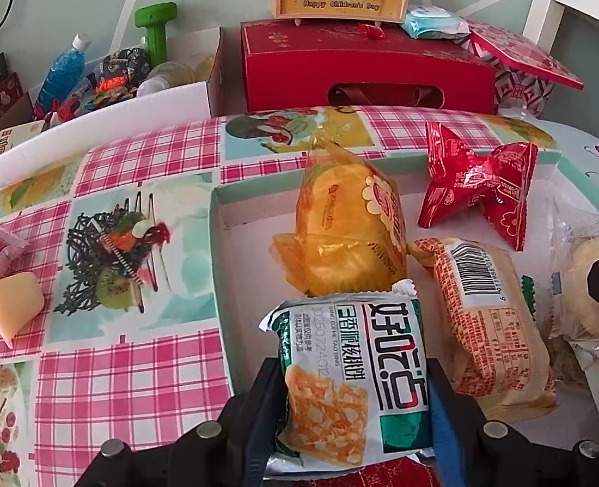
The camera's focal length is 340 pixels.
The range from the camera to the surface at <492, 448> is 5.8 centimetres.
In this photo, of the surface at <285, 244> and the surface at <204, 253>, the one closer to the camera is the surface at <285, 244>.
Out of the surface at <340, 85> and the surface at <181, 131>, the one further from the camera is the surface at <340, 85>.
